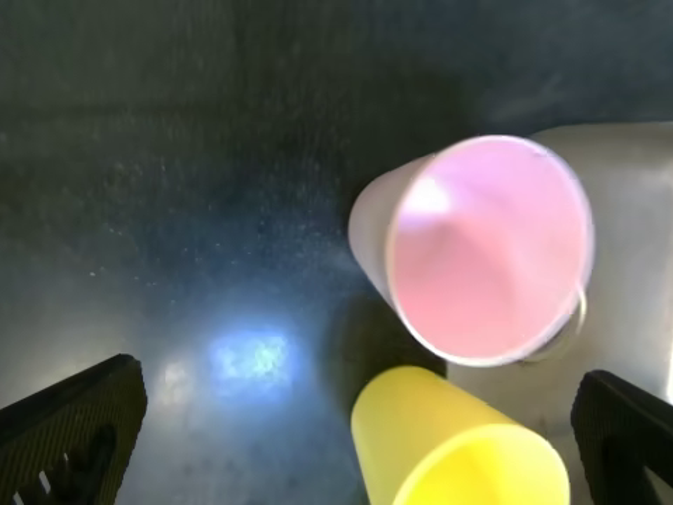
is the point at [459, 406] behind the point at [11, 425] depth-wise yes
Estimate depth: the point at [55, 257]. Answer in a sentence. The point at [55, 257] sits 18.9cm from the camera.
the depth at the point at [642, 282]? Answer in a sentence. The depth of the point at [642, 282] is 28.3cm.
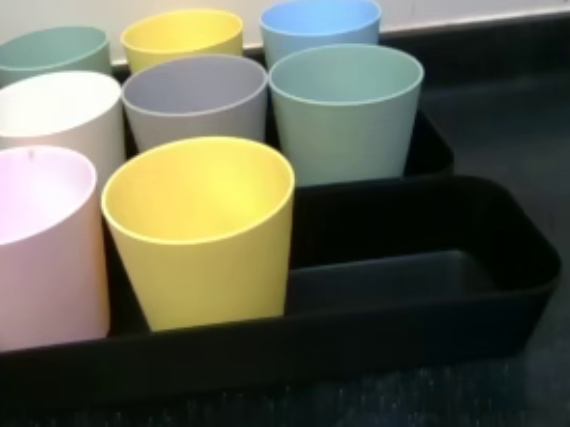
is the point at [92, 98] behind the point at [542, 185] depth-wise no
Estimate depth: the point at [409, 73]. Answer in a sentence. The point at [409, 73] sits 35.4cm from the camera.
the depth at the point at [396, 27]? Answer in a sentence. The depth of the point at [396, 27] is 50.7cm.
